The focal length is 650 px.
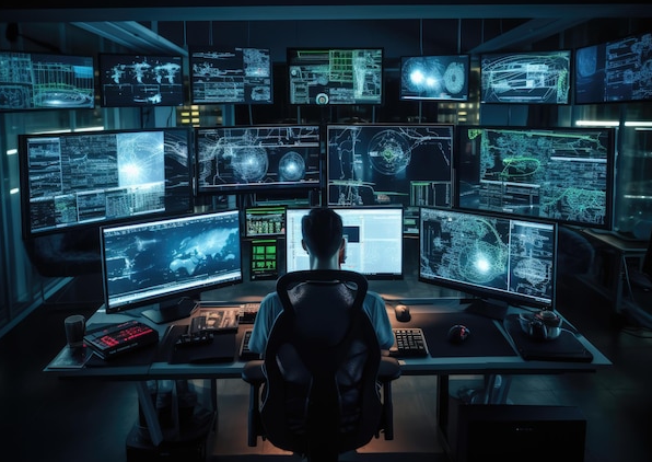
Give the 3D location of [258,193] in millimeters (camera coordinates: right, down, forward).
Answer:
(-373, -209, 3584)

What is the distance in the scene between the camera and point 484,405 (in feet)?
8.78

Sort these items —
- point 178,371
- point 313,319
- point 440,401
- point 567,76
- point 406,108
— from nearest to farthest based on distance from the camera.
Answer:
1. point 313,319
2. point 178,371
3. point 440,401
4. point 567,76
5. point 406,108

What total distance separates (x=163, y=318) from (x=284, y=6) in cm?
168

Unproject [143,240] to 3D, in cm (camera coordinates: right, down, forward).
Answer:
(-79, 4, 280)

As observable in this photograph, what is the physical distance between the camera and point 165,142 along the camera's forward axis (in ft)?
11.4

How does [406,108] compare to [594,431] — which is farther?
[406,108]

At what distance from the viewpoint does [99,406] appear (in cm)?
356

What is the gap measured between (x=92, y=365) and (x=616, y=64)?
3820mm

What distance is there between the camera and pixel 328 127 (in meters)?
3.54

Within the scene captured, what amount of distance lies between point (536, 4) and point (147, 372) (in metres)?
2.58

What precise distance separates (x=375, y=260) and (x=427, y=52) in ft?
21.4

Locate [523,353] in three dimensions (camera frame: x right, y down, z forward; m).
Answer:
(0.78, 0.48, 2.56)

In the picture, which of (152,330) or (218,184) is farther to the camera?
(218,184)

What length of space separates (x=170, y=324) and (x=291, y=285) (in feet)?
3.21

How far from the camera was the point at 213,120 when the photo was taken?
372 inches

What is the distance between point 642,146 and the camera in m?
5.39

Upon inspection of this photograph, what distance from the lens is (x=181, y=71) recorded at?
5.54 metres

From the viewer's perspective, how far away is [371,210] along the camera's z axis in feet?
10.1

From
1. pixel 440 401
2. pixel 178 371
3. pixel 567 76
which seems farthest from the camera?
pixel 567 76

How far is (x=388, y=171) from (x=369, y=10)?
86cm

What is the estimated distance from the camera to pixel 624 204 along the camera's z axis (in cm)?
574

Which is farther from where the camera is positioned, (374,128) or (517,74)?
(517,74)
